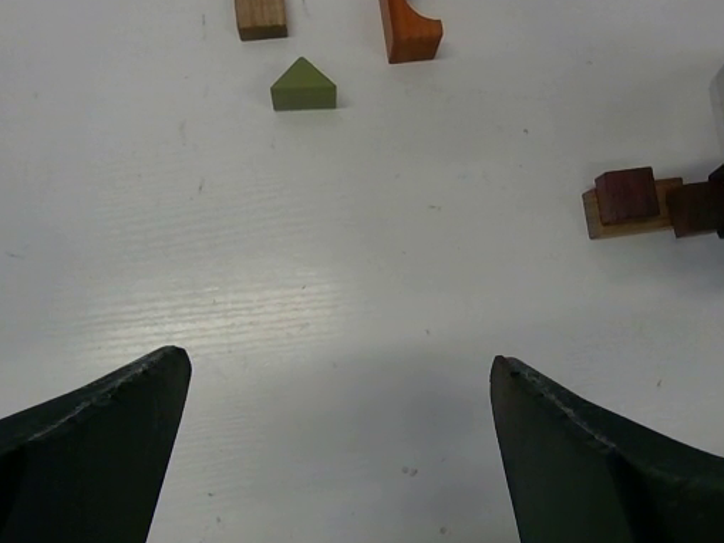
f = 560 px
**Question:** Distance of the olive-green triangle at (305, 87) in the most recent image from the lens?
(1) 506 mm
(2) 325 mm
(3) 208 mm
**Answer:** 2

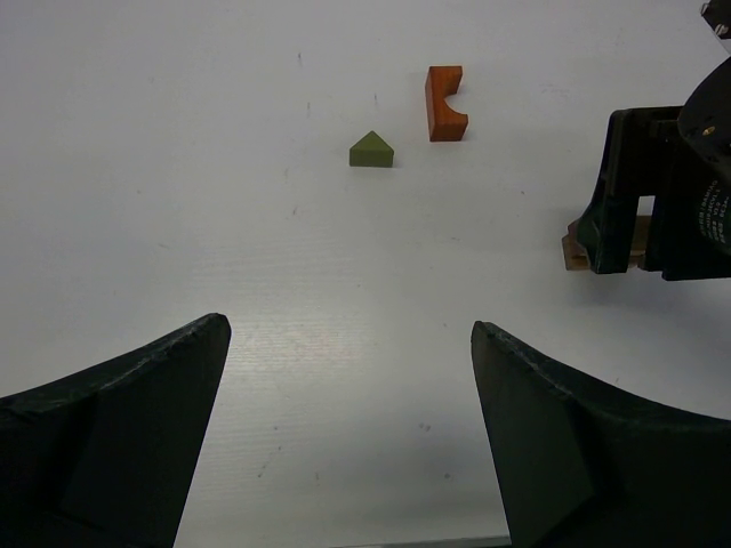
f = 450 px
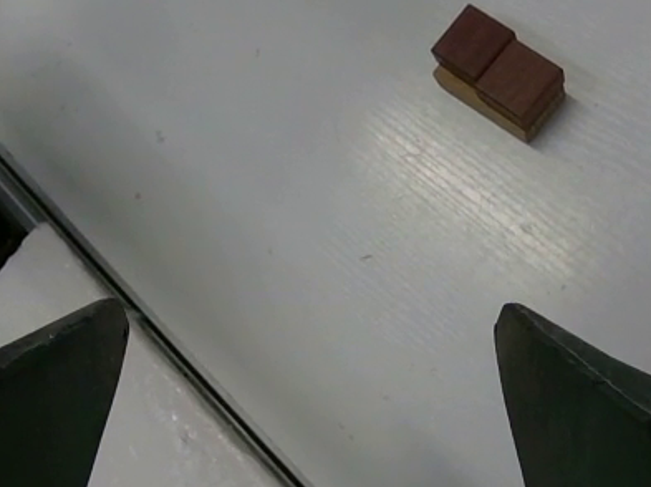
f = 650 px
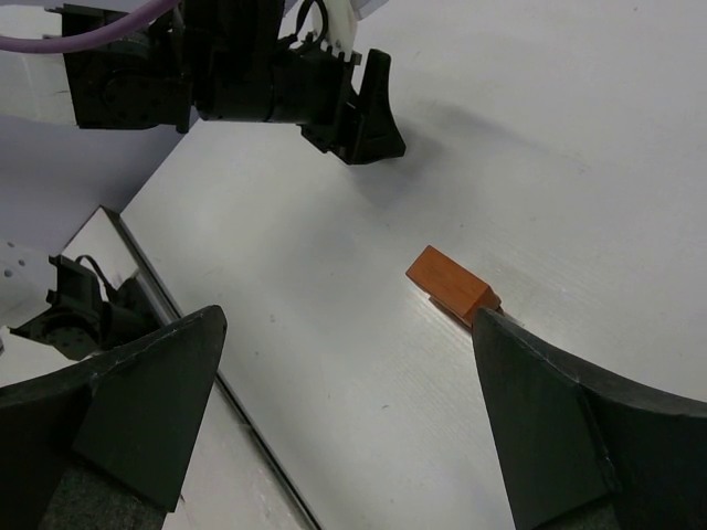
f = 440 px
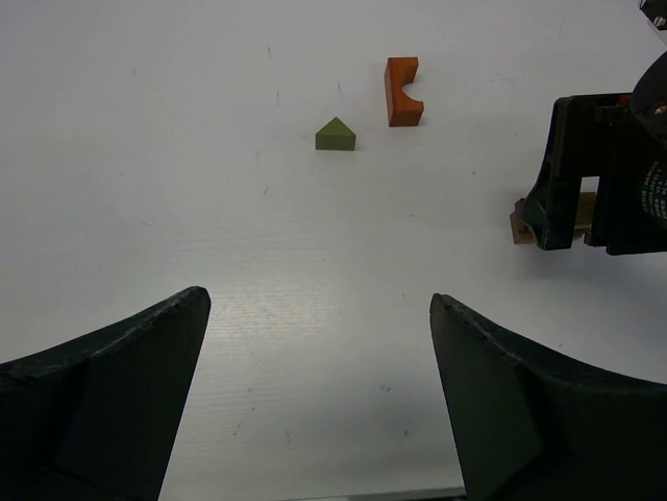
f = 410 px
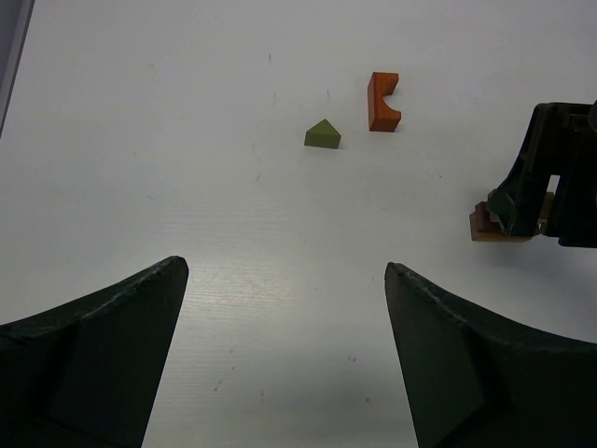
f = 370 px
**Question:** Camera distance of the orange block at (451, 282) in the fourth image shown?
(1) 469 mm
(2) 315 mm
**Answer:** 2

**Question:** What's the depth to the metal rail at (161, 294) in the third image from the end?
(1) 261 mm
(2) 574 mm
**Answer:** 2

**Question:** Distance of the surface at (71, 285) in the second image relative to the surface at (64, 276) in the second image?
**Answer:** 11 mm

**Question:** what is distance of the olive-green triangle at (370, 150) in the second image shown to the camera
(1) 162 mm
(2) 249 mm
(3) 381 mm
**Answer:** 3

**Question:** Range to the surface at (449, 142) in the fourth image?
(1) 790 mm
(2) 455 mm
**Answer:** 2

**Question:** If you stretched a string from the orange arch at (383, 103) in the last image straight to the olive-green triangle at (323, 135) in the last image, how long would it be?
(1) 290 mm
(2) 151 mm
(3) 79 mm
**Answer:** 3

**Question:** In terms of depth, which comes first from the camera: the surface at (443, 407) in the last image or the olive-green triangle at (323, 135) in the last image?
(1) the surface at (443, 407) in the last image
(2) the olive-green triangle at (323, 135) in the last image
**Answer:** 1

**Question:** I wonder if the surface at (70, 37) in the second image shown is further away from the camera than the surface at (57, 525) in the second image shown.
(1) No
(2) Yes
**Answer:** 2

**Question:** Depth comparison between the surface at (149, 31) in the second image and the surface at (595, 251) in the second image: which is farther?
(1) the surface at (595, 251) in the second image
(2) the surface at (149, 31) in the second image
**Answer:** 2

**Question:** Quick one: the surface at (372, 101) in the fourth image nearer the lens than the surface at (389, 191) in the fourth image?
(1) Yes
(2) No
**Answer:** 1

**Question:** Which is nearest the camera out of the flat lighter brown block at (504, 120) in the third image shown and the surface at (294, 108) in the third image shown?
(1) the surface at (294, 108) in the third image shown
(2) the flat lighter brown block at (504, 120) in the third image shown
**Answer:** 2

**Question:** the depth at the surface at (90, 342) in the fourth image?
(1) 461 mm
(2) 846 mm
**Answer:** 1

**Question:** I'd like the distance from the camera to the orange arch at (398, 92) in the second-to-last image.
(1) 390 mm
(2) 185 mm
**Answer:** 1

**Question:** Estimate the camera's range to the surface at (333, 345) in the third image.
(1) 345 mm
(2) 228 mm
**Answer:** 1

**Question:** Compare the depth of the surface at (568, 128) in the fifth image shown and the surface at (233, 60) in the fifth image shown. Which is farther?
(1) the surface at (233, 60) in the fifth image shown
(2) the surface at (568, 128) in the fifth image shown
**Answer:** 1

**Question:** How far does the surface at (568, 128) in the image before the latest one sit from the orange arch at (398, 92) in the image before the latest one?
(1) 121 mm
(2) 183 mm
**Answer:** 2

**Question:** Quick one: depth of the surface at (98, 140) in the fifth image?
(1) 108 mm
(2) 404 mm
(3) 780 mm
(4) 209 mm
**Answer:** 2

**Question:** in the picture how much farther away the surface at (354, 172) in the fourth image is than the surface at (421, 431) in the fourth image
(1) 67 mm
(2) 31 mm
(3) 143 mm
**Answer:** 3

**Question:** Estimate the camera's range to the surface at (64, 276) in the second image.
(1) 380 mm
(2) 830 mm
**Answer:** 1

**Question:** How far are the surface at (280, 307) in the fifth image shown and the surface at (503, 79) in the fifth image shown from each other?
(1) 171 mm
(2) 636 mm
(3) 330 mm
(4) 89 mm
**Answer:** 3

